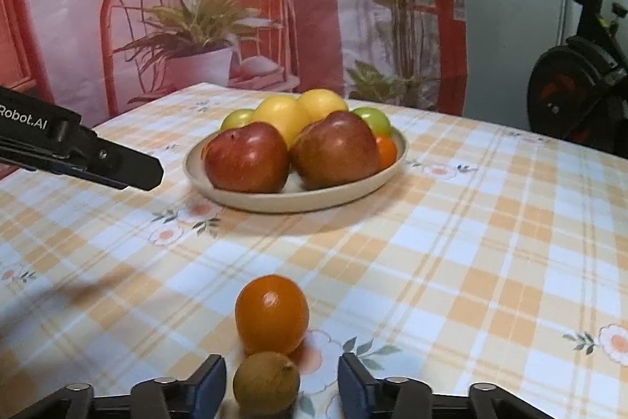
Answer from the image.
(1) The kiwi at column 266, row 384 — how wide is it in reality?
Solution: Approximately 25 millimeters.
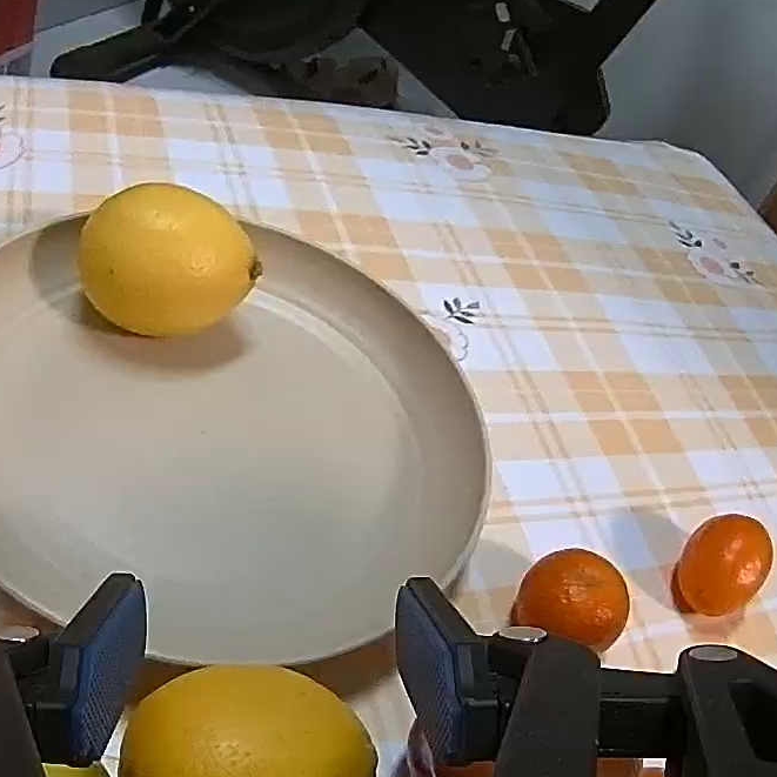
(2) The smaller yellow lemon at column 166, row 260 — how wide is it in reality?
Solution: Approximately 61 millimeters.
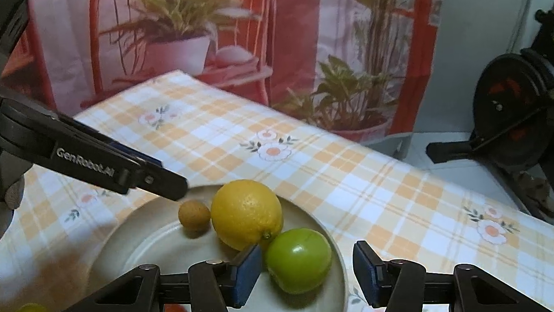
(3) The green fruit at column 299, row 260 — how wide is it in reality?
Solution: Approximately 48 millimeters.
